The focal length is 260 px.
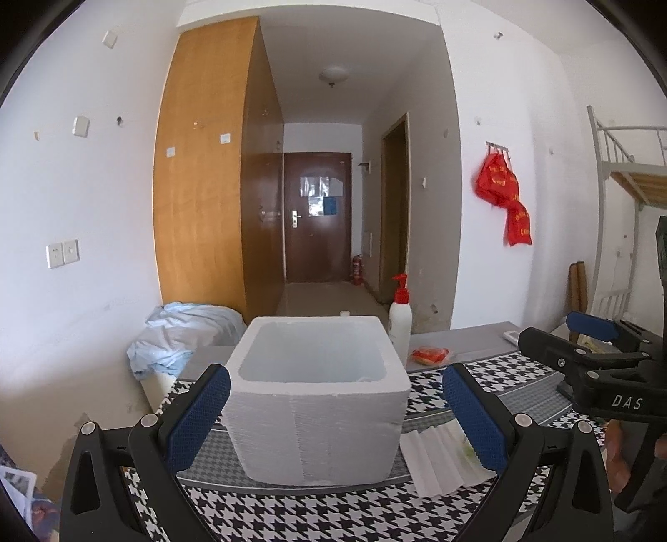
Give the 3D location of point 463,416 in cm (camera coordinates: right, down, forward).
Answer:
(5.0, 5.0, 8.3)

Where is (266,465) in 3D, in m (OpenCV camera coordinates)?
(-0.076, 0.194, 0.229)

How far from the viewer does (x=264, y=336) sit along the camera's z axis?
1.088 ft

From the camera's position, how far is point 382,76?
1.88 metres

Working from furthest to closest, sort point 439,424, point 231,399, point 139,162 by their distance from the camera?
point 139,162, point 439,424, point 231,399

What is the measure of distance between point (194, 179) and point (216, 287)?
655 millimetres

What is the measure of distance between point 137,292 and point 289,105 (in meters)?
2.92

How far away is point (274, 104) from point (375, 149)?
139.9 cm

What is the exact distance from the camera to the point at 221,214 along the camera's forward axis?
1295 mm

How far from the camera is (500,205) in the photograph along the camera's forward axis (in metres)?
1.28

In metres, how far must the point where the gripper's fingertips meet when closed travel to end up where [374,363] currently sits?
0.17

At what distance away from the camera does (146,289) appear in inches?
47.01

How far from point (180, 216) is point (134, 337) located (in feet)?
2.40

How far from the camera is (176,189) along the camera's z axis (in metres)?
1.21

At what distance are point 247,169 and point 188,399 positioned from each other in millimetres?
1614

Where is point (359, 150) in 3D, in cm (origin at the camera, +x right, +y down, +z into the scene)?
(37.2, -216.3, 356.0)

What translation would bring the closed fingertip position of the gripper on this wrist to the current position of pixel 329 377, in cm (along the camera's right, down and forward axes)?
(-0.9, 9.7, 24.1)

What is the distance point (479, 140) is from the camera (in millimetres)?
1210

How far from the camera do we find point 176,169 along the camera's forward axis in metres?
1.17

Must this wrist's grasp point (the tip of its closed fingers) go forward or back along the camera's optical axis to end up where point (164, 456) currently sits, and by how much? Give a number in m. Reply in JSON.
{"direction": "back", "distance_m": 0.078}

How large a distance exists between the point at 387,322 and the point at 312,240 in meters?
1.92

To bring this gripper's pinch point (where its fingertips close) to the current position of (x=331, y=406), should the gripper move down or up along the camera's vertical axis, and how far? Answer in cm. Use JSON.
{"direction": "down", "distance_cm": 6.5}

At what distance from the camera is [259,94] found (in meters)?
1.44

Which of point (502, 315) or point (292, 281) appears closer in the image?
point (502, 315)

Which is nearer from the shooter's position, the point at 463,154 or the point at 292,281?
the point at 463,154

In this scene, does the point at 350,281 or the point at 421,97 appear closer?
the point at 421,97

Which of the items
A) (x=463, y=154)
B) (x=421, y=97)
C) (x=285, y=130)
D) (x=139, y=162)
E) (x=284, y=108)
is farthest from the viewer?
(x=285, y=130)
